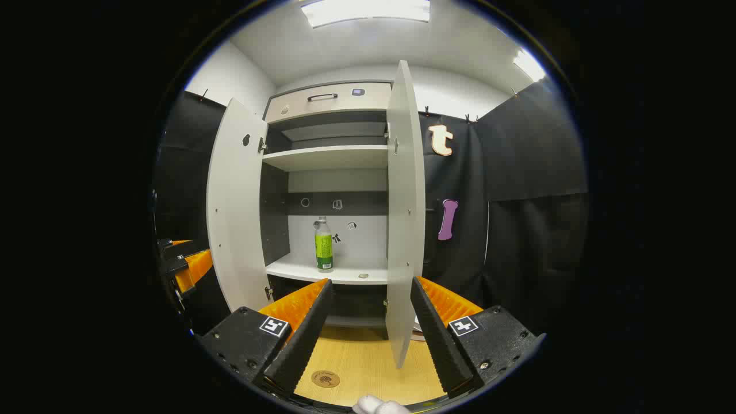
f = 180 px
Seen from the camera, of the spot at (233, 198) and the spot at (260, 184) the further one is the spot at (260, 184).
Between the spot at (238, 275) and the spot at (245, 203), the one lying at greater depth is the spot at (245, 203).
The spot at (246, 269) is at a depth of 429 mm.
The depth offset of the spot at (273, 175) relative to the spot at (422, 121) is -338 mm.
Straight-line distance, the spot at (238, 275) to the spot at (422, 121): 1378 mm.
